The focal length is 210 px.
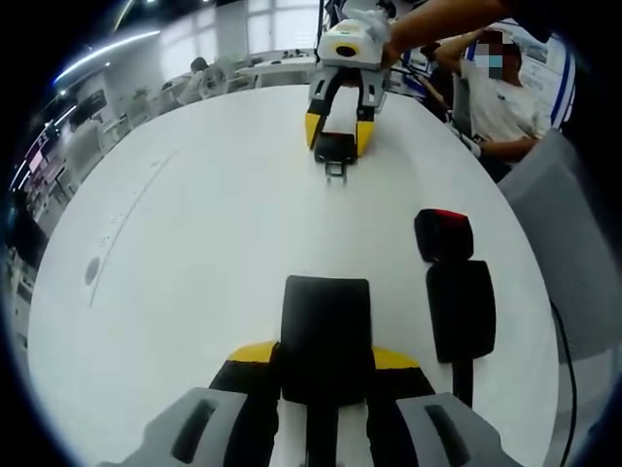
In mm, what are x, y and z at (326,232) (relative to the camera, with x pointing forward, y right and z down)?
(183, 5, -17)

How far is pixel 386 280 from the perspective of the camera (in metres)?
0.158

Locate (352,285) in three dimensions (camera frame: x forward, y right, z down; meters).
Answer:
(0.116, 0.018, 0.020)

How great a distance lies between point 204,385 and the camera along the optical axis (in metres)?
0.107

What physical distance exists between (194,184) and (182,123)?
0.365 m

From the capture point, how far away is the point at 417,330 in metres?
0.136

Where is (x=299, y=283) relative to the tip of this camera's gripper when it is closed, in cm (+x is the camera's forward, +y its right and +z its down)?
(0.1, -1.5, -4.0)

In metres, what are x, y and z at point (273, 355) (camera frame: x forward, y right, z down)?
(0.091, -0.023, 0.052)

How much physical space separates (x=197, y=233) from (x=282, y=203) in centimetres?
9.1

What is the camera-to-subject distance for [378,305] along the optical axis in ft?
0.482

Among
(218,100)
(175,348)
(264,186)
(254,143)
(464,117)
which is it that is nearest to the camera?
(175,348)

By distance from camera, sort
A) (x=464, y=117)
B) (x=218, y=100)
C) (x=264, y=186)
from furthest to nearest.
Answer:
(x=464, y=117)
(x=218, y=100)
(x=264, y=186)

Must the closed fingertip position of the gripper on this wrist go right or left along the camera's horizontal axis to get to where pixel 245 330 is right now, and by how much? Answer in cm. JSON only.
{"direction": "left", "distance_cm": 5.7}

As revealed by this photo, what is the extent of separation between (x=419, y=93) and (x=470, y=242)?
189.0 centimetres

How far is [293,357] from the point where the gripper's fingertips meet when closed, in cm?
2.7

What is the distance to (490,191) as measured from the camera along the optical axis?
245mm

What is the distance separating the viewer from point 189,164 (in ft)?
0.818

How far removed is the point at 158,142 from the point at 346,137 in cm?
43.6

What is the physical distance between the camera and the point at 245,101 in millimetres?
430

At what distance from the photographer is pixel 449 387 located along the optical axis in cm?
10.8

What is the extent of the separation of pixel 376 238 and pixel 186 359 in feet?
0.619

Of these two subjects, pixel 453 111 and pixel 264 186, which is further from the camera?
pixel 453 111

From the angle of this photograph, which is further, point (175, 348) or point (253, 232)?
point (253, 232)

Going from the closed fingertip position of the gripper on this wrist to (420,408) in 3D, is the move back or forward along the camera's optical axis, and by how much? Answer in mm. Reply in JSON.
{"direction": "back", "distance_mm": 67}

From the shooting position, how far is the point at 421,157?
272 millimetres

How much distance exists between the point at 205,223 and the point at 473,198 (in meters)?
0.339

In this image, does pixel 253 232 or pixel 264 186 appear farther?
pixel 264 186
